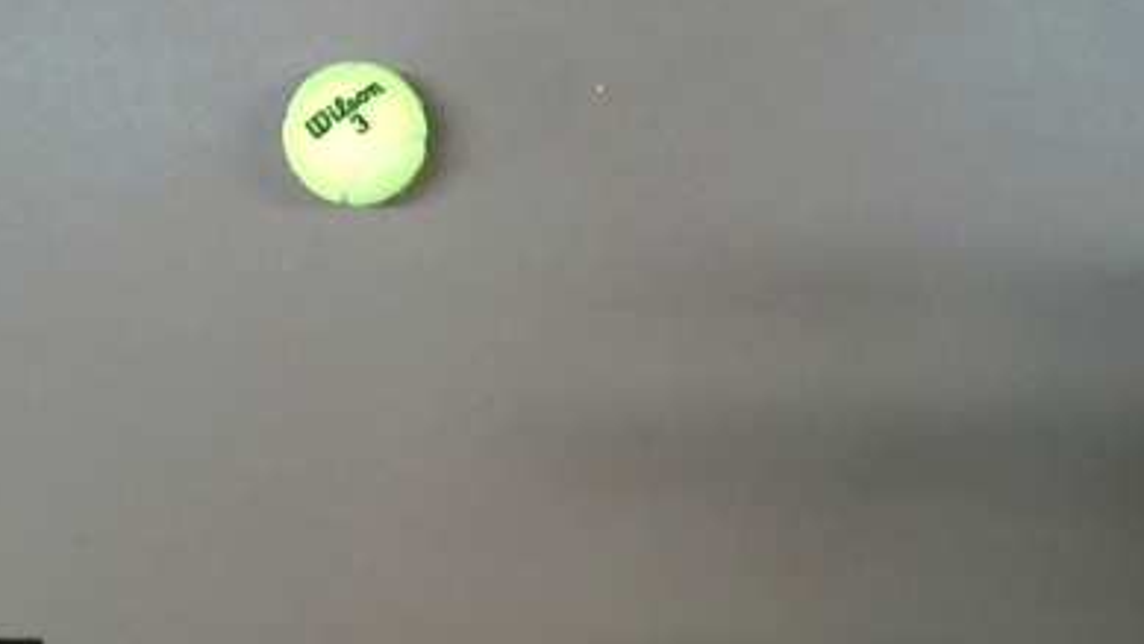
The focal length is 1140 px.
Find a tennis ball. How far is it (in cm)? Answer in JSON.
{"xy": [360, 122], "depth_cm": 52.2}
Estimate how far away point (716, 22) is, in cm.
57.1
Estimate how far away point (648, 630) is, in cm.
61.0
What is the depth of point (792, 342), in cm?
58.9
